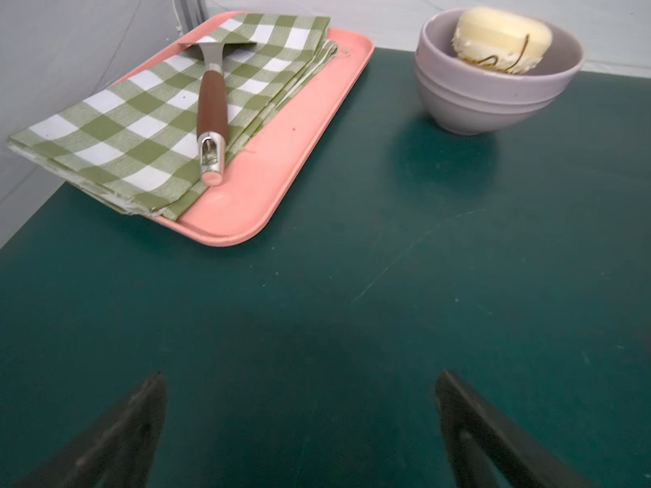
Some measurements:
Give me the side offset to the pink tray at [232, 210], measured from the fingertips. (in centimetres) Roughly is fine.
Approximately 5 centimetres to the left.

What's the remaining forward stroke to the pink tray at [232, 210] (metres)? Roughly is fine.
0.12 metres along the approach axis.

